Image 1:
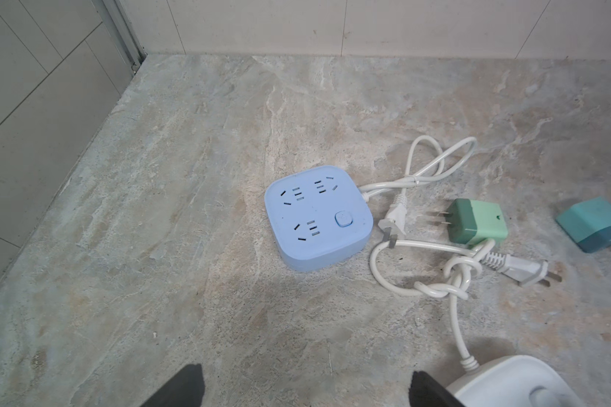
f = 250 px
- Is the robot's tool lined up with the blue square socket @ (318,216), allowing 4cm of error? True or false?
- True
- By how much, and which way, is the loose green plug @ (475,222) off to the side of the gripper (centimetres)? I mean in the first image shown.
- 17.1cm right or so.
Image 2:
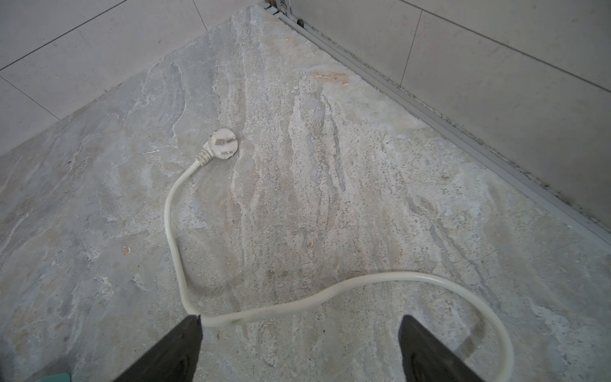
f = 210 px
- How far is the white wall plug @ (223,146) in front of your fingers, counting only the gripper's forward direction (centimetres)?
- 18.9cm forward.
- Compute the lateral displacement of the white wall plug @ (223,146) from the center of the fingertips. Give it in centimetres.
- 7.9cm left.
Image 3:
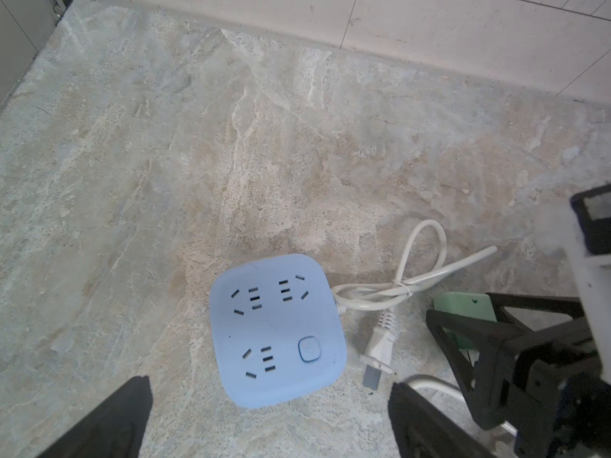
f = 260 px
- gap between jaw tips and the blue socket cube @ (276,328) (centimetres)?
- Approximately 10.3cm.
